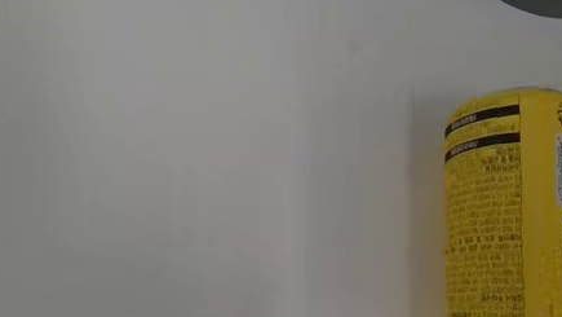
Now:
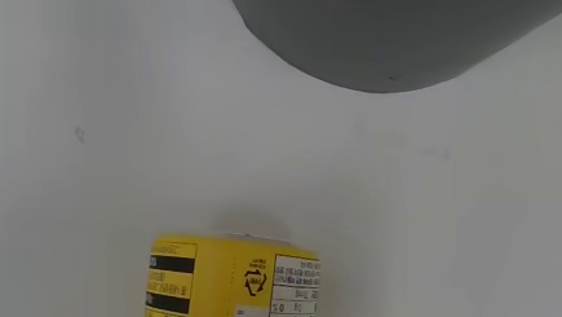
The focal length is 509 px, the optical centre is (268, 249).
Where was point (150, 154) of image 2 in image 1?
[405, 66]
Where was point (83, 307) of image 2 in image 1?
[372, 180]
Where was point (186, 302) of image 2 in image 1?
[516, 134]
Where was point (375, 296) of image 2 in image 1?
out of view
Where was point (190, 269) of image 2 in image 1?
[516, 112]
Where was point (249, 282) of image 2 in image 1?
[561, 117]
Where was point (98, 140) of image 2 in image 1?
[366, 56]
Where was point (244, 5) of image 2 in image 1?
out of view
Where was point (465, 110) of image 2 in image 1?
out of view
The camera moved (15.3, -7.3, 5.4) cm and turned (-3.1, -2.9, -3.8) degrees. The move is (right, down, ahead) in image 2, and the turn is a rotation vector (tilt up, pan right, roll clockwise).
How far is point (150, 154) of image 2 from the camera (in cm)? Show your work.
In image 1: (405, 66)
Lens distortion: small
Corrected for the turn = (405, 66) rotated by (3.1, 2.9, 3.8) degrees = (450, 42)
Shift in x = 450 − 150 = 300 px
Pixels from centre = 450 − 268 = 182 px
Depth = (focal length × move right − pixels from centre × move ahead) / shift = (509 × 15.3 − 182 × 5.4) / 300 = (7787.7 − 982.8) / 300 = 6804.9 / 300 = 22.7 cm
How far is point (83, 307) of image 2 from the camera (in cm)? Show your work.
In image 1: (372, 180)
Lens distortion: small
Corrected for the turn = (372, 180) rotated by (3.1, 2.9, 3.8) degrees = (406, 159)
Shift in x = 406 − 83 = 323 px
Pixels from centre = 406 − 268 = 138 px
Depth = (focal length × move right − pixels from centre × move ahead) / shift = (509 × 15.3 − 138 × 5.4) / 323 = (7787.7 − 745.2) / 323 = 7042.5 / 323 = 21.8 cm
